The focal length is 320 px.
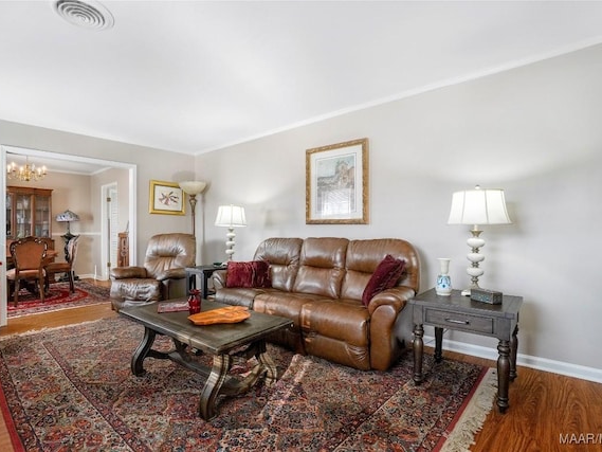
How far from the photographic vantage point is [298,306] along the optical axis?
266 cm

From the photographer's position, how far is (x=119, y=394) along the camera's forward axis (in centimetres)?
200

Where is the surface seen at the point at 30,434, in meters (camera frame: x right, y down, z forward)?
(-1.39, 1.07, 1.61)

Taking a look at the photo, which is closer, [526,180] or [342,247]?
[526,180]

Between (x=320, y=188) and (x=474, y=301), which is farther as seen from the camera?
(x=320, y=188)

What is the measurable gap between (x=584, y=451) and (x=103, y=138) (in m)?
5.36

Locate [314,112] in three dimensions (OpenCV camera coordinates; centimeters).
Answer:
(15, -127, 365)

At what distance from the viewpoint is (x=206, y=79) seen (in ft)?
9.21

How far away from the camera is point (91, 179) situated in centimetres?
687

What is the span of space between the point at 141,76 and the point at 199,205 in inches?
107

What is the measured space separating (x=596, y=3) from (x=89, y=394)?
12.7ft

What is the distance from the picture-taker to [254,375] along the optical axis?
212 cm

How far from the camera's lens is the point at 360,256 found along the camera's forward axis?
3.06m

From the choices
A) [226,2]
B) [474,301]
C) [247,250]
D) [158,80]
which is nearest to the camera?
[226,2]

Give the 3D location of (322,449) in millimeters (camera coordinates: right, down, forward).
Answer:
(98, 1059, 1540)

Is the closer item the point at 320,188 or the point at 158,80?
the point at 158,80

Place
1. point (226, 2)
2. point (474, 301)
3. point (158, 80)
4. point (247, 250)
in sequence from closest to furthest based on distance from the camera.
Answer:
point (226, 2) → point (474, 301) → point (158, 80) → point (247, 250)

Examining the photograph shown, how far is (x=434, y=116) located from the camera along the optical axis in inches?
118

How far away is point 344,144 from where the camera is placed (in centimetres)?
352

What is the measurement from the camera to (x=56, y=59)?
240cm

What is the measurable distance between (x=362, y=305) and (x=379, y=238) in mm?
808

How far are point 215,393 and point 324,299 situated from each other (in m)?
1.33

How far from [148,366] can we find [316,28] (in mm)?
2679
